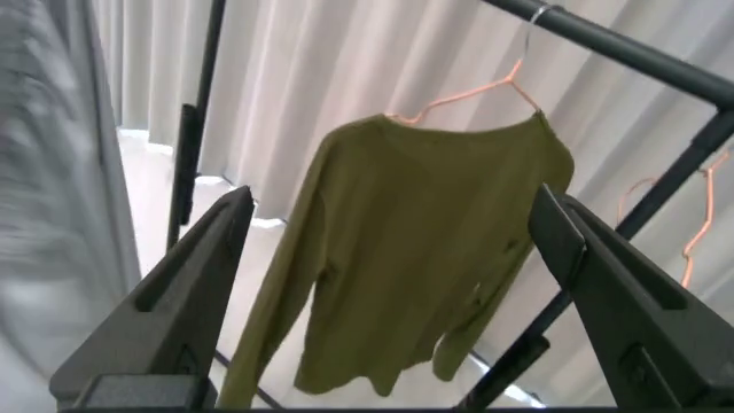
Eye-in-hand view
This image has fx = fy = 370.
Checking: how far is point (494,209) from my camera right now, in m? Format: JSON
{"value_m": 0.596}
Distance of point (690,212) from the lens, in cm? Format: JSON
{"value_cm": 101.8}
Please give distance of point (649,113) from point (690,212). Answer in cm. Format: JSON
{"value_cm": 29.7}
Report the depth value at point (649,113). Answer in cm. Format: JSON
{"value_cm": 99.5}
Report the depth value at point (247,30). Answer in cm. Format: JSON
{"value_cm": 147.1}
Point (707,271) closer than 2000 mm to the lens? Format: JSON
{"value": true}
